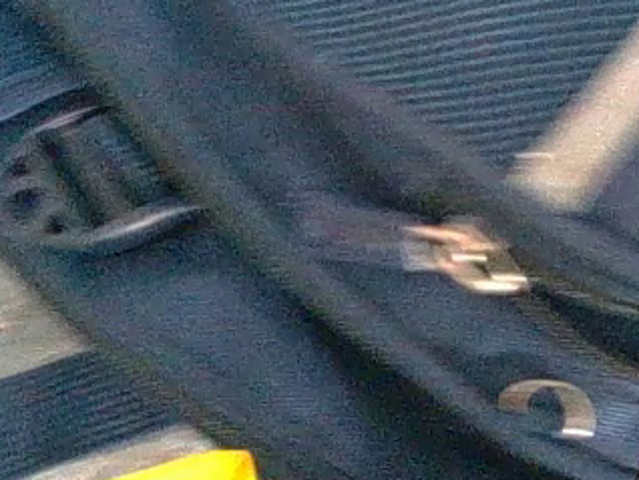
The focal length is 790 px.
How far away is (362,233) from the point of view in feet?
0.482

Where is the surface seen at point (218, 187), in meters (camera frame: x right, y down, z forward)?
(-0.019, -0.010, 0.156)

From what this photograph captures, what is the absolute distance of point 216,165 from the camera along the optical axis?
15.7 centimetres

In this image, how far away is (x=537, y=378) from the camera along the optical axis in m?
0.143

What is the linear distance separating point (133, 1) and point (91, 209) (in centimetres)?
4.4

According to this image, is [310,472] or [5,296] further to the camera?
[5,296]

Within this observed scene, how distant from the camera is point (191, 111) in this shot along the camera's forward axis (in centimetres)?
15.9

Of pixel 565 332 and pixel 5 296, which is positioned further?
pixel 5 296

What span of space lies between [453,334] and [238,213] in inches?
1.84

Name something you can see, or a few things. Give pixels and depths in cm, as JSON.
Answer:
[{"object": "dark strap buckle", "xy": [81, 193], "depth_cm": 17.4}]

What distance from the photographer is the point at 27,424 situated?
0.206 meters

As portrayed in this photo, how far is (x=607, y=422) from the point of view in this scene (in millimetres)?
141

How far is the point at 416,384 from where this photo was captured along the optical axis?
152 mm

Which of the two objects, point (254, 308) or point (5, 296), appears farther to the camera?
point (5, 296)

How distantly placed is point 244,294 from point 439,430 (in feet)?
0.156

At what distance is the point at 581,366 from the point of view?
0.140 m

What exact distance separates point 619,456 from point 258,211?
0.267ft

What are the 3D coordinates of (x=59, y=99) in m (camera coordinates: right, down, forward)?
(-0.055, -0.030, 0.177)
